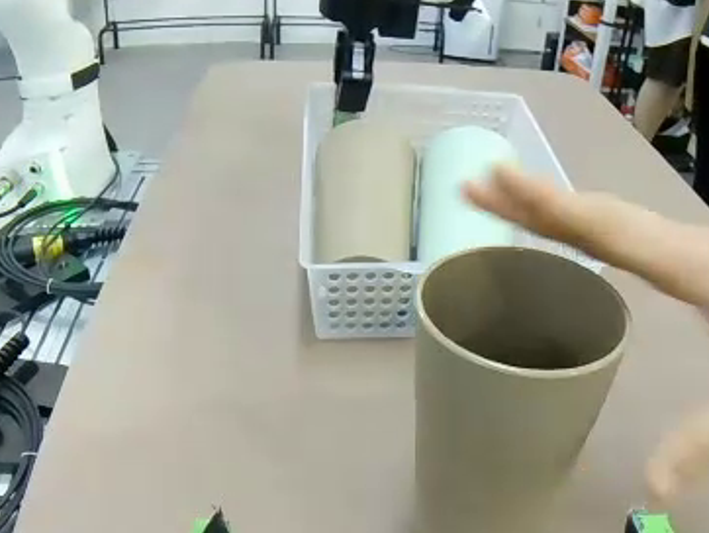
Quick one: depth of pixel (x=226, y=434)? approx. 17 in
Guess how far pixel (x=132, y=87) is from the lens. approx. 134 in
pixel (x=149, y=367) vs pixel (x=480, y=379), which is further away pixel (x=149, y=367)
